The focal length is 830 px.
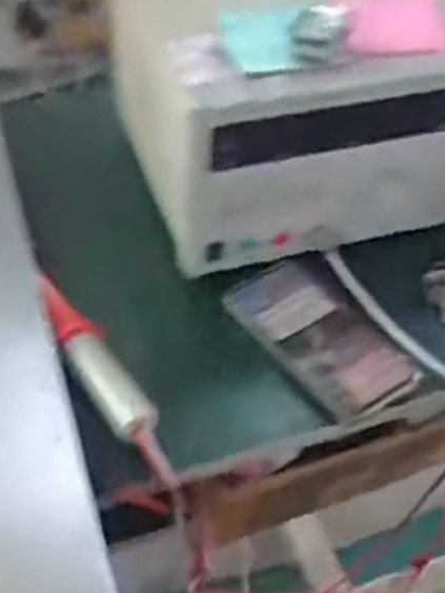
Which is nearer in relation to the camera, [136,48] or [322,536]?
[136,48]

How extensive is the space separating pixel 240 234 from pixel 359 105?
144mm

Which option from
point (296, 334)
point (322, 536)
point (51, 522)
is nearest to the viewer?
point (296, 334)

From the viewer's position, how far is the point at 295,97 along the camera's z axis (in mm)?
635

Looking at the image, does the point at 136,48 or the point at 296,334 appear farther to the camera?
the point at 136,48

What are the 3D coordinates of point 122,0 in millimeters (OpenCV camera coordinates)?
(-98, -290, 821)

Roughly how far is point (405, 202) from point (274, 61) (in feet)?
0.613

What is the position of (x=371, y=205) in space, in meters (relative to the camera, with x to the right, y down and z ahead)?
(0.132, -0.080, 0.738)

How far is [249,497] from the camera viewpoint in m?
0.721

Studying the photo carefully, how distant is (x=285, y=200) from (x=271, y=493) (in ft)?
0.838

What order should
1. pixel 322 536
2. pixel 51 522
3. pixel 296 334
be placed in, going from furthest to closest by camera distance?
pixel 322 536
pixel 51 522
pixel 296 334

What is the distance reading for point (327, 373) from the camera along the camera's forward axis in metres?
0.670

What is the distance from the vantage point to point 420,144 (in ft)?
2.320

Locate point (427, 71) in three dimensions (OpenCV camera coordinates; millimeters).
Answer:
(159, -173, 649)

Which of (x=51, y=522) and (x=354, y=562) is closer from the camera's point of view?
(x=51, y=522)

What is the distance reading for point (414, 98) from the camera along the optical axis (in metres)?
0.663

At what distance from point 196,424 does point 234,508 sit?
0.083 m

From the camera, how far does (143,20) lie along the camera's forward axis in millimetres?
811

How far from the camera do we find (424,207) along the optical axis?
75.8 centimetres

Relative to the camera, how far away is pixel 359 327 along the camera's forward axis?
0.687m

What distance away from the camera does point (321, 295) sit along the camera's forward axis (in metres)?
0.706

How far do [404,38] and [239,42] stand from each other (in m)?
0.187

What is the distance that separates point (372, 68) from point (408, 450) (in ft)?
1.097
